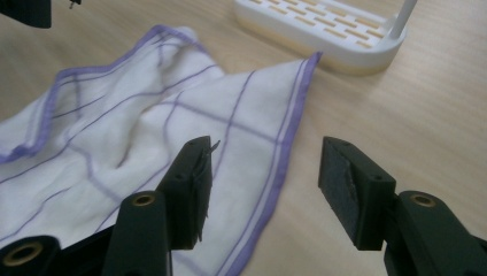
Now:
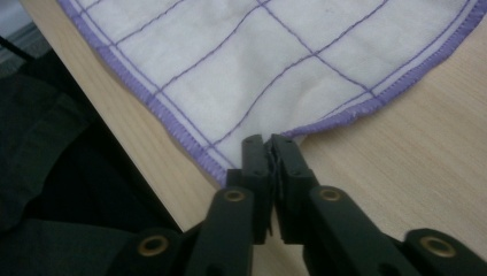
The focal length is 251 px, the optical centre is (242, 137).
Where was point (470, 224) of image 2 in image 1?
out of view
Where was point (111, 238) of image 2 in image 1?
out of view
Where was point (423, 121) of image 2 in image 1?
out of view
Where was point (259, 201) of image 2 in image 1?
on the gripper
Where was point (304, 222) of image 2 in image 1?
on the gripper
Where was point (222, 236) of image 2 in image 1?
on the gripper
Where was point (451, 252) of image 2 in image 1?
on the gripper
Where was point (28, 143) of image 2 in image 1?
out of view
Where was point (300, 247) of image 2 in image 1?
on the gripper
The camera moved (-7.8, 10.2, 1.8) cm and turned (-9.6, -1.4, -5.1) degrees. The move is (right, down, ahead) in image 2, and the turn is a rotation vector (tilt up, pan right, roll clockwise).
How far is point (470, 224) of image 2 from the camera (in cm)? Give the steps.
Same point in image 1: out of view, so can't triangulate
Estimated depth: about 10.3 cm
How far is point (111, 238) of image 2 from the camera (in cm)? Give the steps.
Same point in image 1: out of view, so can't triangulate
Estimated depth: about 20.8 cm
